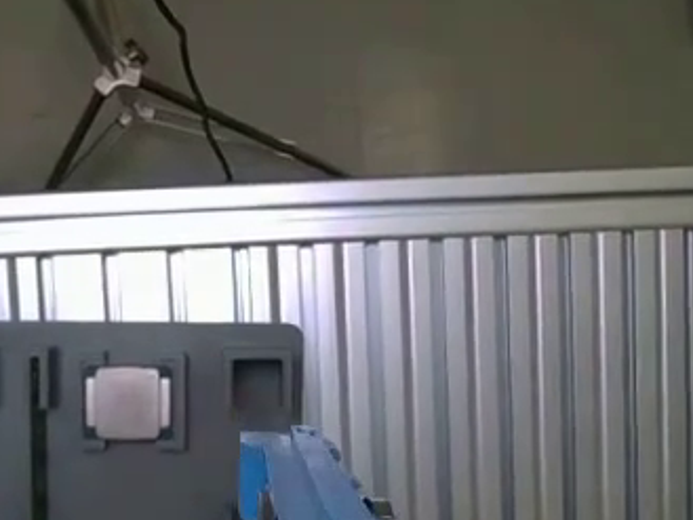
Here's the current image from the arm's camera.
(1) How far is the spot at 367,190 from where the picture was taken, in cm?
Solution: 51.9 cm, roughly.
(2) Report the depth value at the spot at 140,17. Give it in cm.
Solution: The spot at 140,17 sits about 131.4 cm away.
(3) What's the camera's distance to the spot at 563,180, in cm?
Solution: Close to 53.8 cm.
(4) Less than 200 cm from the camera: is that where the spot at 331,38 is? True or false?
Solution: true
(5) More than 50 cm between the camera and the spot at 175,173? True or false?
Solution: true
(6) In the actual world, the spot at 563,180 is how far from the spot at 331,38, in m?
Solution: Straight line: 0.878 m.
